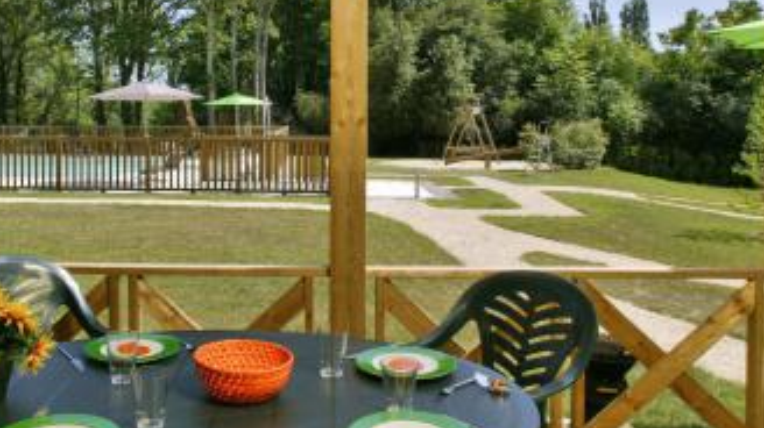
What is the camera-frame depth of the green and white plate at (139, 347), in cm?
227.4
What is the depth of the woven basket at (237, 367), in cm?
187.2
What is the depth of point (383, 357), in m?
2.170
